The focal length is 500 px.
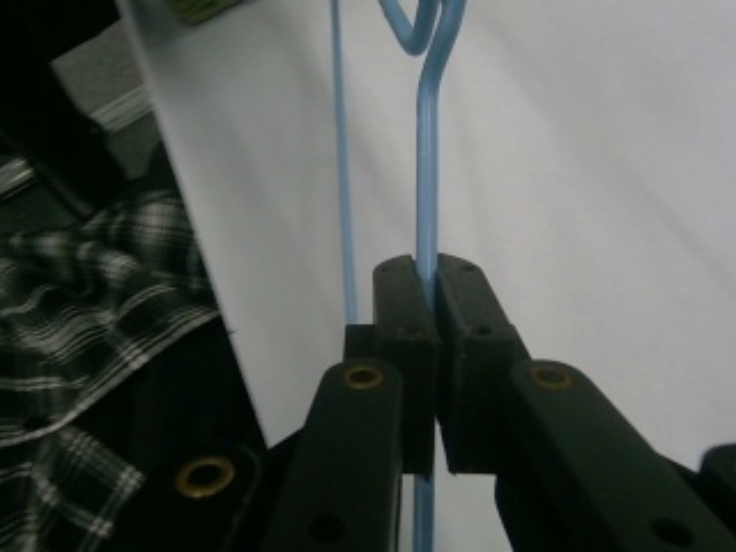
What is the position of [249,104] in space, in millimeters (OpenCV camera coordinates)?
(-80, -115, 337)

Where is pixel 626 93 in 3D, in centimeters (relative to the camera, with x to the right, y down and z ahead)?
(14.5, -10.2, 27.5)

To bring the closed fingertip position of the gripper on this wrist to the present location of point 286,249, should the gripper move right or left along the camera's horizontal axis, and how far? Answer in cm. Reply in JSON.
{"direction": "left", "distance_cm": 5.9}

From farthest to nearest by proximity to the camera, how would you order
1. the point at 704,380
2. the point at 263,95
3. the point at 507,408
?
the point at 263,95 → the point at 704,380 → the point at 507,408

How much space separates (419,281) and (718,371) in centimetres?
19.7

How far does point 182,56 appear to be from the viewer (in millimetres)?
365

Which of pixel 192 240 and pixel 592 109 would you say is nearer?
pixel 592 109

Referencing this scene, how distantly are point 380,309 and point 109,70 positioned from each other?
1.474m

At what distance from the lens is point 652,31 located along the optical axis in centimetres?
28.3

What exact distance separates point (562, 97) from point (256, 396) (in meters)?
0.241

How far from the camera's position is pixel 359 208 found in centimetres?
29.3

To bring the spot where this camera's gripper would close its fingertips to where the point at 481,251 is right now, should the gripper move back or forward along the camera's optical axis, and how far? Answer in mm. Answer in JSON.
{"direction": "forward", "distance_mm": 155}

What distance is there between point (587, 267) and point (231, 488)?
236 mm

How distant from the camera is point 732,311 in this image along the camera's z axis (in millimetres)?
229

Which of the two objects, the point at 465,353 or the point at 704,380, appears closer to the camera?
the point at 465,353

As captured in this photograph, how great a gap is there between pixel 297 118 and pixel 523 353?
27.8cm

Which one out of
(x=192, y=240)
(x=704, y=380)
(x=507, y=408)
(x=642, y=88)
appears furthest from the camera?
(x=192, y=240)

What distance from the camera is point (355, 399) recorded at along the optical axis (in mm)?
67

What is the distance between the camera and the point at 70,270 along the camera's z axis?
1.271 feet

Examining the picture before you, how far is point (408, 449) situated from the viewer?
0.080 metres

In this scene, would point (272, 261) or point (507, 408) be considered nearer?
point (507, 408)

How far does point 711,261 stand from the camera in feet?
0.781

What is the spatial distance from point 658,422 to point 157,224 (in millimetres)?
372

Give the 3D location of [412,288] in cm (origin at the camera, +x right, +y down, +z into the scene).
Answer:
(0.9, 0.2, 9.6)

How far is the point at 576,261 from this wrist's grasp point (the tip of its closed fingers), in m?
0.172

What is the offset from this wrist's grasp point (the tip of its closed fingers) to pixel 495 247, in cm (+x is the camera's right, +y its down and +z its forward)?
(5.8, -2.2, 15.4)

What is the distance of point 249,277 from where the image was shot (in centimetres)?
29.7
